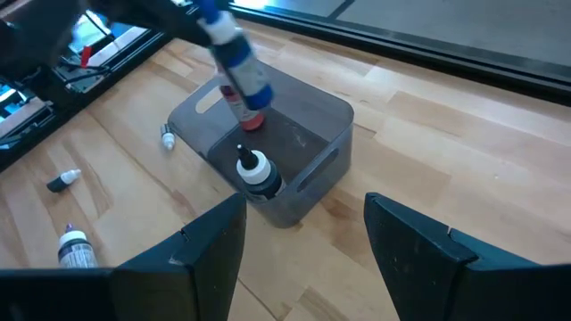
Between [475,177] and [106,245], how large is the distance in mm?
439

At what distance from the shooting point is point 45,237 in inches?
15.91

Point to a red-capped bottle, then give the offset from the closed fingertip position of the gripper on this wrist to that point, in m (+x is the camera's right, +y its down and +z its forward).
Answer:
(252, 119), offset (-0.054, -0.071, 0.285)

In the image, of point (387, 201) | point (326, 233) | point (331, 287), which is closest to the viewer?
point (387, 201)

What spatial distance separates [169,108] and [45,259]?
27.9cm

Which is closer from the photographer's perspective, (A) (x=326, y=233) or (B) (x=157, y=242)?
(A) (x=326, y=233)

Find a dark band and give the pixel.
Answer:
[265,186]

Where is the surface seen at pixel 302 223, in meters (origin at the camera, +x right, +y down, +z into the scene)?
(0.020, 0.070, 0.316)

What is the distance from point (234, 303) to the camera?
0.29m

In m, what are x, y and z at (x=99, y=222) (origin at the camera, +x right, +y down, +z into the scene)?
(-0.253, 0.087, 0.394)

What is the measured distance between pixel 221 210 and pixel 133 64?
25.46 inches

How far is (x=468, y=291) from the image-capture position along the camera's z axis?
58 mm

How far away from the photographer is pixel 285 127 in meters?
0.40

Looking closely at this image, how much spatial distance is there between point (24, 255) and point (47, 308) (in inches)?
19.84

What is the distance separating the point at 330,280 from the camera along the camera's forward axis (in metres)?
0.28

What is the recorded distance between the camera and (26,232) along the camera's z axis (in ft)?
1.38

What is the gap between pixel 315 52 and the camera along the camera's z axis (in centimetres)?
48.2

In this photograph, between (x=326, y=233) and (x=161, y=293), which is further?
(x=326, y=233)

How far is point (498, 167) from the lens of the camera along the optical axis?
0.29 m
